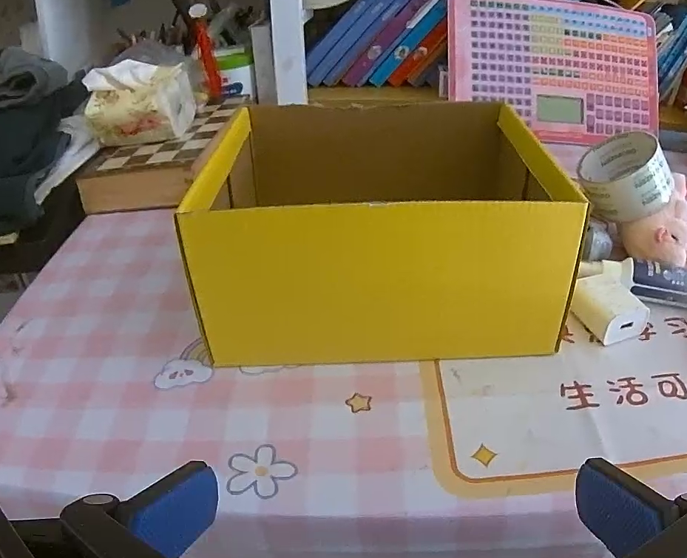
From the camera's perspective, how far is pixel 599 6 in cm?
67.6

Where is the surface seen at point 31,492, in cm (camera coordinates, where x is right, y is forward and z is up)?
(-19.9, 28.9, -12.7)

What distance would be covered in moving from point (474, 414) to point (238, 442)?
0.144 m

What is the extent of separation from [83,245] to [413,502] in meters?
0.432

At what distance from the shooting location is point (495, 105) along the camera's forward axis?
1.553 feet

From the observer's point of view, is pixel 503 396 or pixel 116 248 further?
pixel 116 248

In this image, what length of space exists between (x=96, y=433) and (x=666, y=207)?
482 mm

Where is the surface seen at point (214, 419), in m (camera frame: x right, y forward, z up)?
(-0.082, 0.333, -0.086)

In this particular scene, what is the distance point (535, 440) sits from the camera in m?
0.305

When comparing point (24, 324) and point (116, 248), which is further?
point (116, 248)

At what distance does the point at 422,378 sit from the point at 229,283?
0.451 feet

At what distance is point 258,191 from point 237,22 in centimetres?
46.7

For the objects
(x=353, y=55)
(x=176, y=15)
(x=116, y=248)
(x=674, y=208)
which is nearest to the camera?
(x=674, y=208)

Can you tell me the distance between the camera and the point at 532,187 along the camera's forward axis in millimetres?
392

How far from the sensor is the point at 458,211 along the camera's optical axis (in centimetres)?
30.5

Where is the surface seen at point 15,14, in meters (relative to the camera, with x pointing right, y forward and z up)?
(-0.703, 0.928, 0.573)

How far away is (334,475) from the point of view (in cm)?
29.5

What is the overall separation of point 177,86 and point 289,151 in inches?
8.87

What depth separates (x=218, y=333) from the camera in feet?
1.168

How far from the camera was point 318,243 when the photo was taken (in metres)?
0.318

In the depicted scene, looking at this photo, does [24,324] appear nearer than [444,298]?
No

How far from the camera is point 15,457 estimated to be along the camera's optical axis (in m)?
0.309

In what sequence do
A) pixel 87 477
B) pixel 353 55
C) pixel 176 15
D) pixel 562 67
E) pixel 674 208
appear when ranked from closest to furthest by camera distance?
pixel 87 477 < pixel 674 208 < pixel 562 67 < pixel 353 55 < pixel 176 15
